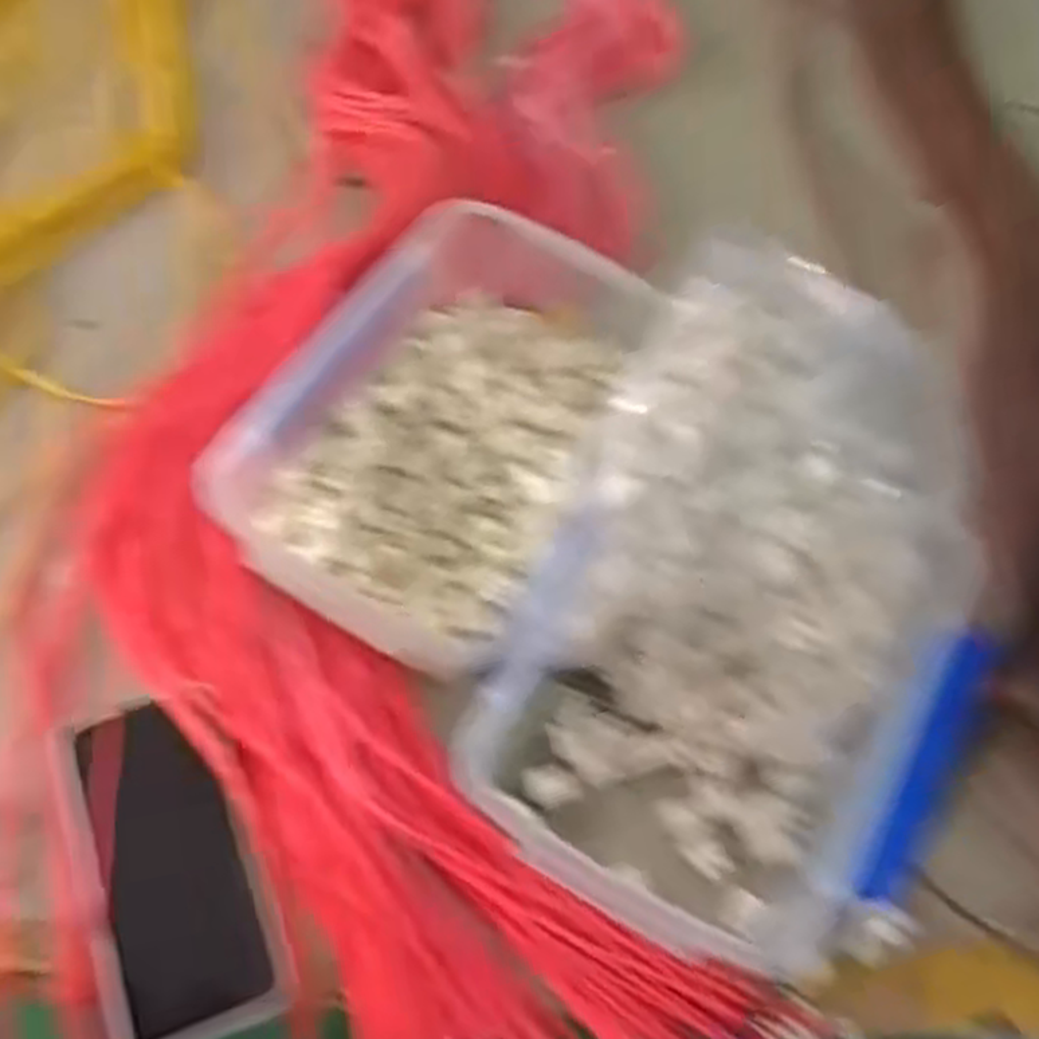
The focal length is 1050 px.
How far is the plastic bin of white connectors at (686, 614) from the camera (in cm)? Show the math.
Endpoints: (890, 308), (607, 915)
Real span ~ 33.7 cm
Span in the image = sqrt((890 - 607)**2 + (915 - 308)**2) = 670 px
Depth = focal length * real span / span in the image = 1050 * 33.7 / 670 = 52.8 cm
